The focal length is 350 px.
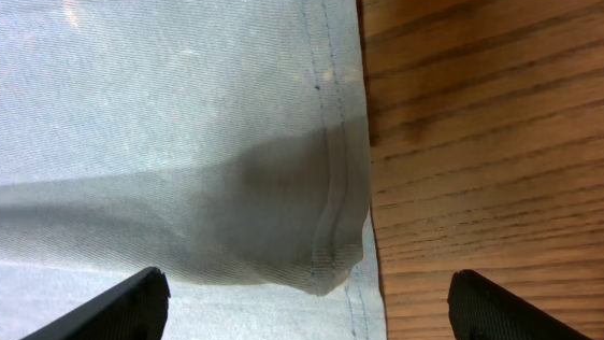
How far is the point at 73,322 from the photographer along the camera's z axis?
0.06m

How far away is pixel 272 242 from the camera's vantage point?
14.5 cm

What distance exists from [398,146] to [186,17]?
0.278 feet

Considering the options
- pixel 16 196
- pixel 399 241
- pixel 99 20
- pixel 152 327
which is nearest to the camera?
pixel 152 327

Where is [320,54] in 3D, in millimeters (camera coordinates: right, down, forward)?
(6, -38, 113)

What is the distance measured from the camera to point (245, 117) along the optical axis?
126 mm

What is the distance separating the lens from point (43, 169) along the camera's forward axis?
0.16 m

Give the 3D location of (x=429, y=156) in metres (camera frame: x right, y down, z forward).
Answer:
(0.046, -0.005, 0.124)

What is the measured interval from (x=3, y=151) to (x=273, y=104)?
0.430 feet

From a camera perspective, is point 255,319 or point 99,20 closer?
point 99,20

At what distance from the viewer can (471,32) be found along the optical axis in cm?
10.2

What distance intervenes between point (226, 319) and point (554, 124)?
17.4 centimetres

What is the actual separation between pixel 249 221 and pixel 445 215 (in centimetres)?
7.8

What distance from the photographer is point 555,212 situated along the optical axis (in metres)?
0.13

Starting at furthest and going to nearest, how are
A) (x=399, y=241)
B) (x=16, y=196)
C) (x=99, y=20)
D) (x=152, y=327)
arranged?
(x=16, y=196) → (x=399, y=241) → (x=99, y=20) → (x=152, y=327)

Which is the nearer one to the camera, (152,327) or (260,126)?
(152,327)

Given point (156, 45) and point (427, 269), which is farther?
point (427, 269)

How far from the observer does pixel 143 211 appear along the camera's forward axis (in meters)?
0.16

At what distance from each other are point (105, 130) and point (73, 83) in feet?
0.07

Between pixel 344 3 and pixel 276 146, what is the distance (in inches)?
2.10

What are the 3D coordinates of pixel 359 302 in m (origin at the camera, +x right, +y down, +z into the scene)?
(0.027, 0.063, 0.166)

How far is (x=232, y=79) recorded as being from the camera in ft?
0.40

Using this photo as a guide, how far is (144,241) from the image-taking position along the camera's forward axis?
0.522 ft
